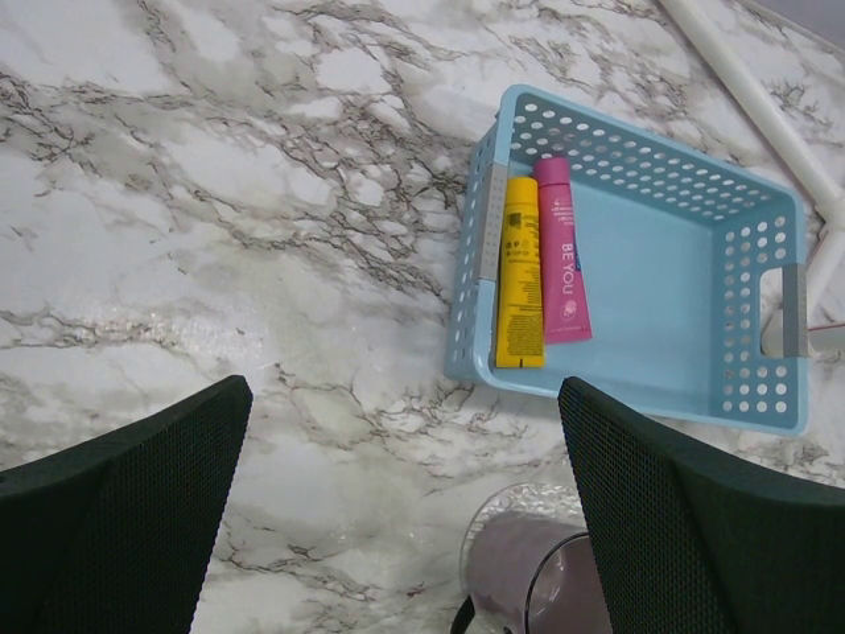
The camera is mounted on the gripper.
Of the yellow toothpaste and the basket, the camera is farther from the basket.
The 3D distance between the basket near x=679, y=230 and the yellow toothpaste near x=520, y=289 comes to 21 centimetres.
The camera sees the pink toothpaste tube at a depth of 42 centimetres.
